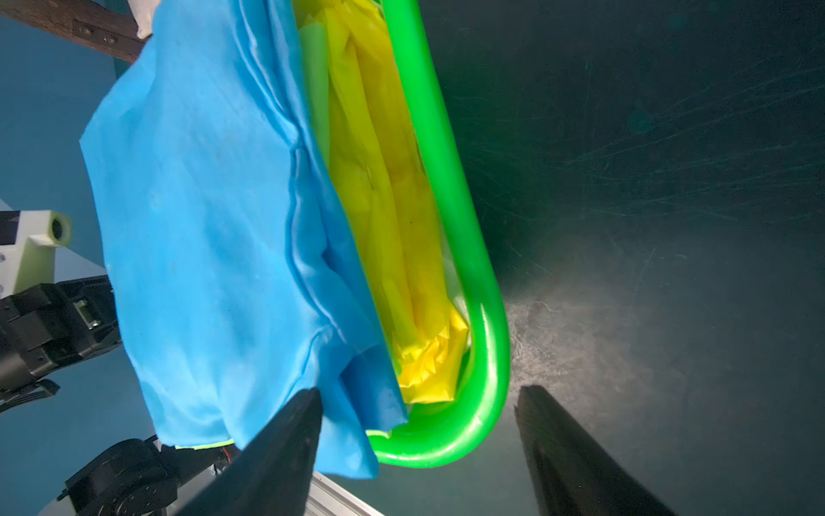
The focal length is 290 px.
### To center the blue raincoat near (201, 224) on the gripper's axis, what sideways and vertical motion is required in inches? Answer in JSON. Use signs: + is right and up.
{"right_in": -3.7, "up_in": 1.6}

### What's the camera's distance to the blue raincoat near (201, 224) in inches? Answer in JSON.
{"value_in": 5.1}

